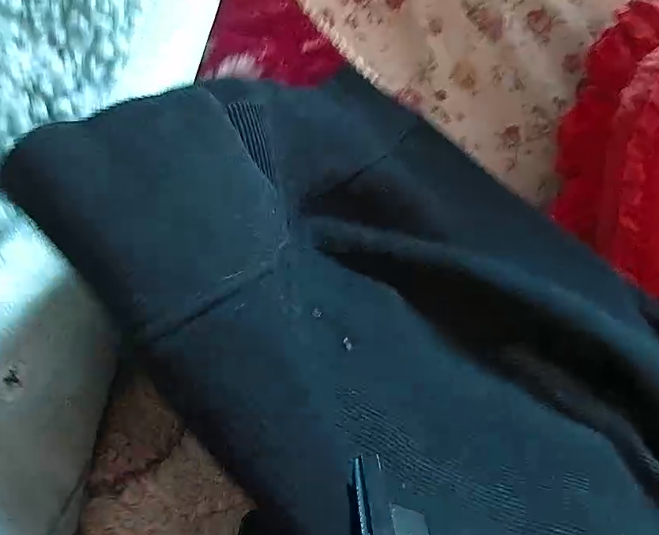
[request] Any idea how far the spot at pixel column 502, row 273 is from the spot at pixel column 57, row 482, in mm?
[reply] Roughly 174 mm.
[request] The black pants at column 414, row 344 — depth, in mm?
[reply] About 175 mm.
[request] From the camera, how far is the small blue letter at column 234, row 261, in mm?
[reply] I don't see the small blue letter anywhere in the frame.
